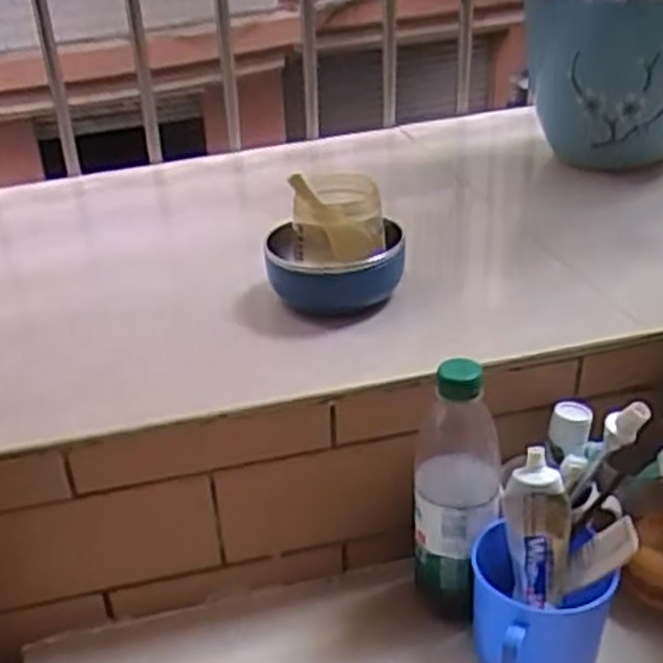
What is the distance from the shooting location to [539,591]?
62.0 cm

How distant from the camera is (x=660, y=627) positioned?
665 millimetres

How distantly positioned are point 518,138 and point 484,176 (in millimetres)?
70

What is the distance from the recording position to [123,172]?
3.339ft

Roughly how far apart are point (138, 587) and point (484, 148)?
0.640 meters

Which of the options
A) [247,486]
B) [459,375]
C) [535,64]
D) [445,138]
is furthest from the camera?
[445,138]

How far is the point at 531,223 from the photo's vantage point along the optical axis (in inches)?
37.59

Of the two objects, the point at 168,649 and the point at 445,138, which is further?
the point at 445,138

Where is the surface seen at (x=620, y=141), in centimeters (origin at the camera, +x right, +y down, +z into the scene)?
(28.8, -18.9, 91.9)

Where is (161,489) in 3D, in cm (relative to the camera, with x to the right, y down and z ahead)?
(-12.8, 11.9, 65.1)

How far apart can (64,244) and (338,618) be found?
0.497 meters

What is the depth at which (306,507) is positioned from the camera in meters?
0.696

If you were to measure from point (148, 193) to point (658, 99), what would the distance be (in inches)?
21.18

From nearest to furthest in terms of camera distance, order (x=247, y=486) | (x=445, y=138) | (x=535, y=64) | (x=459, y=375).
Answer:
(x=459, y=375) → (x=247, y=486) → (x=535, y=64) → (x=445, y=138)

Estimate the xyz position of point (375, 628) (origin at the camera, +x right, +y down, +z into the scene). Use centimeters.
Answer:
(3.5, 23.7, 69.0)

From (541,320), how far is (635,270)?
129 millimetres

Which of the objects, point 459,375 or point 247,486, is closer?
point 459,375

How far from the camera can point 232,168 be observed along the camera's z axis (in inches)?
40.80

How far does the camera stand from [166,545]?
67.8cm

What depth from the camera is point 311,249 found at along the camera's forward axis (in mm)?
764

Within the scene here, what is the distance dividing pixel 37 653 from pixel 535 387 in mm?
447

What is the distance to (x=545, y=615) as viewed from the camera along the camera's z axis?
1.911 feet

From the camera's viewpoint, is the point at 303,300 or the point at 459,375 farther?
the point at 303,300
